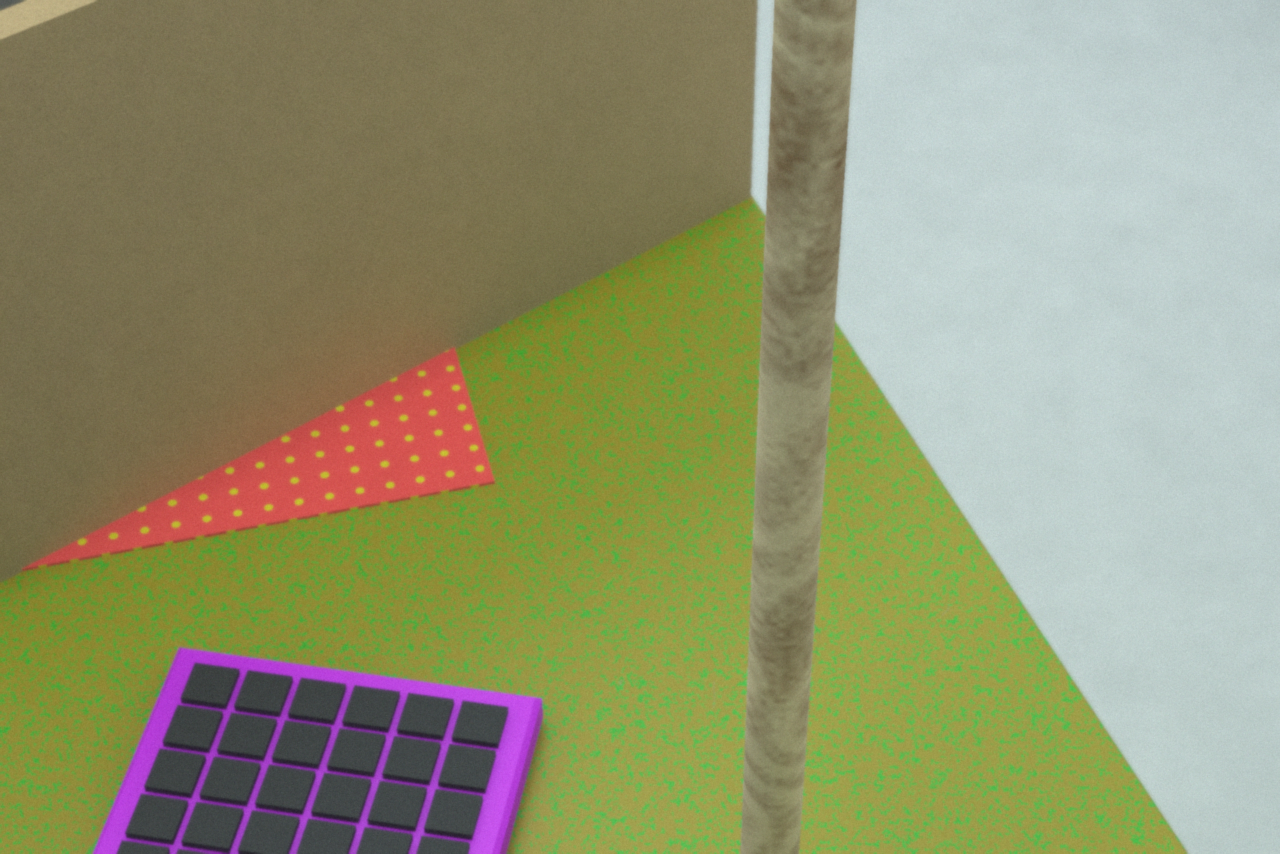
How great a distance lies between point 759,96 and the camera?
2.39m

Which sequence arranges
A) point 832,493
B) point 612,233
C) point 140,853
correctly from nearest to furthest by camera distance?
1. point 140,853
2. point 832,493
3. point 612,233

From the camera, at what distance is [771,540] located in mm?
579

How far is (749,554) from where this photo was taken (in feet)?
2.93

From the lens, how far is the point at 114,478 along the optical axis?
35.17 inches

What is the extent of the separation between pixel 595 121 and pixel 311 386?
0.15 meters

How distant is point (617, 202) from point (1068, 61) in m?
1.54

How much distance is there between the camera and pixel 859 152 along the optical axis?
2329 millimetres

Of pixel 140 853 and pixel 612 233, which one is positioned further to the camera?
pixel 612 233

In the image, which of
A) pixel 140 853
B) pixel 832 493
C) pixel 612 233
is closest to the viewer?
pixel 140 853

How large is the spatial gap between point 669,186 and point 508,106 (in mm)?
110

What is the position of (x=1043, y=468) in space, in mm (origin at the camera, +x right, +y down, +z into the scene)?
(337, 35, 2023)

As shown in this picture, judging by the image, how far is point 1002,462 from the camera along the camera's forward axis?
6.654ft

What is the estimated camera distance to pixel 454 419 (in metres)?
0.94

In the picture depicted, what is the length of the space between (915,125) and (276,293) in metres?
1.54

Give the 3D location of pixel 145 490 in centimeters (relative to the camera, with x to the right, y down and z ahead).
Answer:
(-18.5, 2.4, 90.7)

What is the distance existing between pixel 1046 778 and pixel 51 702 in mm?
345

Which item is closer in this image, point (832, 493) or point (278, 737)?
point (278, 737)

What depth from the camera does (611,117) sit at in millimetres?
956

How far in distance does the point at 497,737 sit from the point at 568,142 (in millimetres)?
256

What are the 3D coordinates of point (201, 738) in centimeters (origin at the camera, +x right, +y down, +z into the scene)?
(-14.7, 10.5, 81.3)

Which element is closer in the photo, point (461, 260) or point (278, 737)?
point (278, 737)

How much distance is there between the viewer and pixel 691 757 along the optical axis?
0.83 meters
